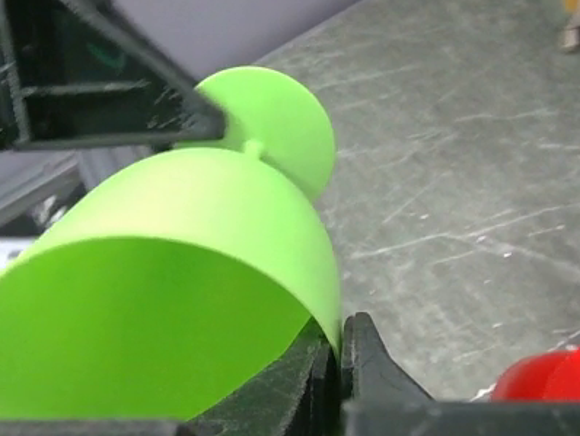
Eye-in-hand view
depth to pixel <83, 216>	5 inches.
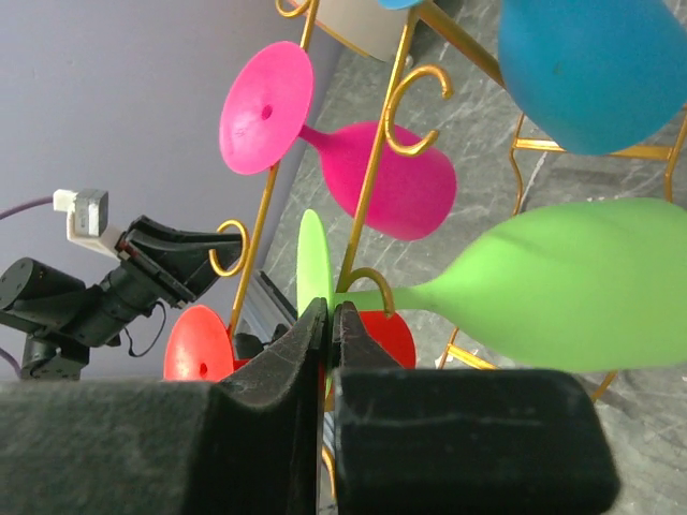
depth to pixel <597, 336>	6 inches.
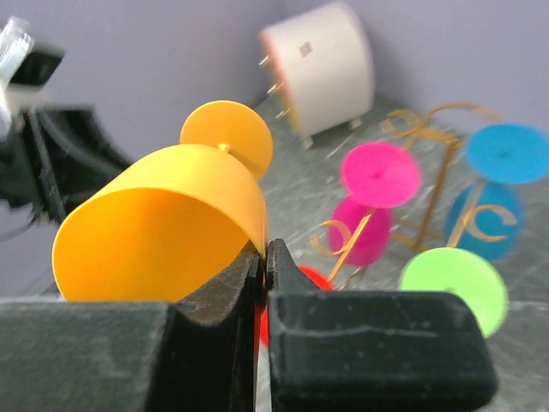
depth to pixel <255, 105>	38 inches.
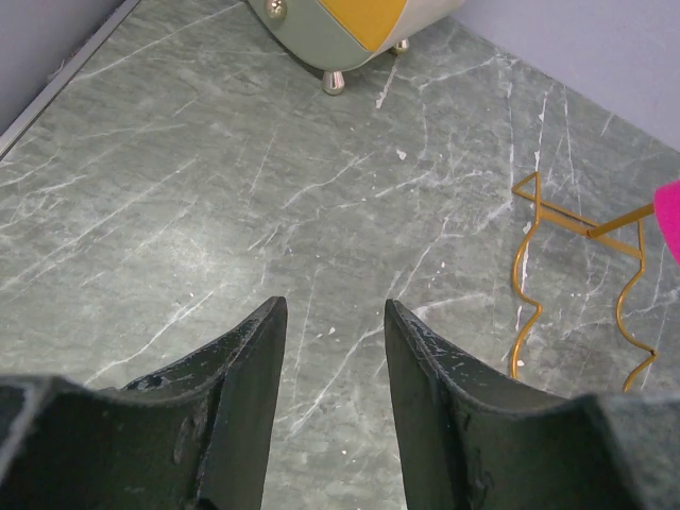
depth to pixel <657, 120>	25 inches.
